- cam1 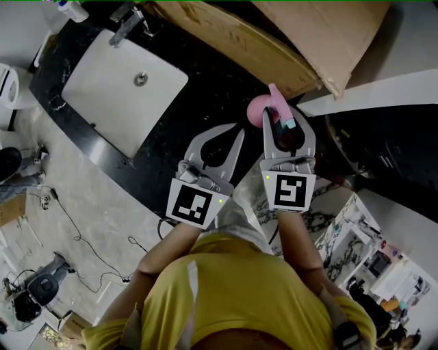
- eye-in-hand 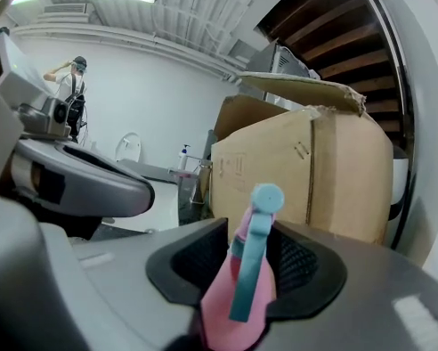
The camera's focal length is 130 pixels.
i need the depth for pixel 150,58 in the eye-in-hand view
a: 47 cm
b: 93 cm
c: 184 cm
c: 184 cm
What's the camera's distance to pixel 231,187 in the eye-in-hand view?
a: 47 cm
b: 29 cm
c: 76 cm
b: 29 cm
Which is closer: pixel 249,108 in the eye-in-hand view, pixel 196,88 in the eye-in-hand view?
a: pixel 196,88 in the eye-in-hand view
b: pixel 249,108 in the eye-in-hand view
b: pixel 249,108 in the eye-in-hand view
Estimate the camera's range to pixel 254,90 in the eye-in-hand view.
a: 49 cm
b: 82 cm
b: 82 cm
